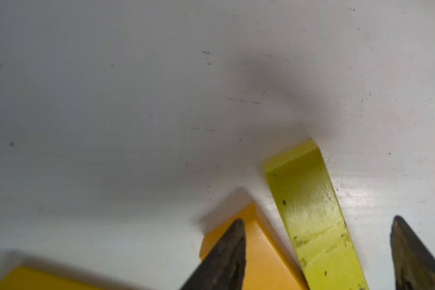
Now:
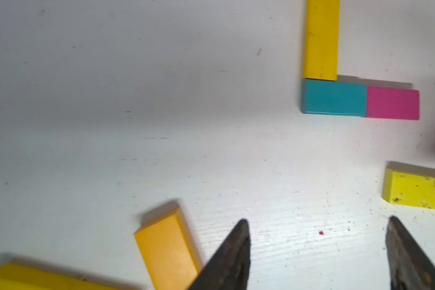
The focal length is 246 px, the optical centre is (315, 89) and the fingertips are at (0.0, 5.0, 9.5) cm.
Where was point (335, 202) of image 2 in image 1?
out of view
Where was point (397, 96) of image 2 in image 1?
out of view
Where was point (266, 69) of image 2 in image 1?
[409, 16]
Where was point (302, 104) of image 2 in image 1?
out of view
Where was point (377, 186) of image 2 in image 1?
out of view
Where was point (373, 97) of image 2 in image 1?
out of view
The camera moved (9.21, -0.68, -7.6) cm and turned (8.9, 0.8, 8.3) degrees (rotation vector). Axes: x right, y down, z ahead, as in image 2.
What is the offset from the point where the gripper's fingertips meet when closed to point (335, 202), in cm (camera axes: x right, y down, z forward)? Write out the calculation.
Match in image 1: out of view, so can't triangulate
Depth: about 22.8 cm
Right of the camera: about 1.8 cm
Down from the camera: about 9.8 cm
From the fingertips = (right, down, depth) - fingertips = (1.8, 9.8, 22.8) - (0.0, 5.0, 9.5) = (1.8, 4.8, 13.3) cm
Between the fingers? no
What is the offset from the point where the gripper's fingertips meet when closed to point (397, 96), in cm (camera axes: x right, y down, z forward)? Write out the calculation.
Match in image 1: out of view, so can't triangulate
Depth: about 23.9 cm
Right of the camera = (x - centre x) * depth / focal length = (397 - 315) * 23.9 / 246 = 8.0 cm
Down from the camera = (y - centre y) * depth / focal length = (96 - 89) * 23.9 / 246 = 0.7 cm
From the fingertips = (right, down, depth) - fingertips = (8.0, 0.7, 23.9) - (0.0, 5.0, 9.5) = (8.0, -4.3, 14.4) cm
Between the fingers? no
